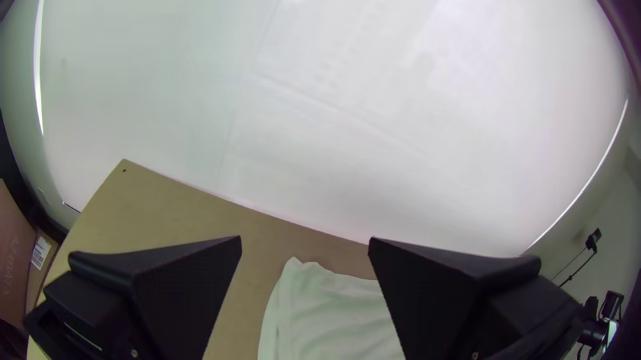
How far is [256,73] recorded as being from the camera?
0.938 ft

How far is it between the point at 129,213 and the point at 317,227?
35.8 cm

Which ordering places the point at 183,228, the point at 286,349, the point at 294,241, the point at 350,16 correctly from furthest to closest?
the point at 294,241, the point at 183,228, the point at 286,349, the point at 350,16

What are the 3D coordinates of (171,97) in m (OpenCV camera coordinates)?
(-0.210, -0.135, 0.300)

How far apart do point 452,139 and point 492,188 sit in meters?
0.217

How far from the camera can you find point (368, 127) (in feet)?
1.110

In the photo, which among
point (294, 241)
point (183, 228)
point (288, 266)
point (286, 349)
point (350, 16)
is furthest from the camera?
point (294, 241)

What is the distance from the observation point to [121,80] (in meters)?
0.269

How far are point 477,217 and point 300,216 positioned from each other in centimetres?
46.0

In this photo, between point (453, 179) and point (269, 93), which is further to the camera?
point (453, 179)

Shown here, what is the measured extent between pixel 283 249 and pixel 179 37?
38.2cm

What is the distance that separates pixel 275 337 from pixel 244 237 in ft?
0.571

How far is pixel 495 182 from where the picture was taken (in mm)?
402

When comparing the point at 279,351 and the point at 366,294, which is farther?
the point at 366,294

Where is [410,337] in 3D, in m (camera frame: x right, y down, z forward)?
(0.037, 0.055, 0.062)

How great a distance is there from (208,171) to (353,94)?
277 mm

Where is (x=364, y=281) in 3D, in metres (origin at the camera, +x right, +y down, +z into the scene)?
(0.113, 0.191, 0.407)

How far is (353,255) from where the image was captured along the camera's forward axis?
44.5cm

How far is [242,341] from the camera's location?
24.8 centimetres

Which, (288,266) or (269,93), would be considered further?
(288,266)

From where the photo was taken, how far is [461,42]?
0.765 ft

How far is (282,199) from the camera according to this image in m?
0.432

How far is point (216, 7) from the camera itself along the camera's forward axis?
22.0 centimetres
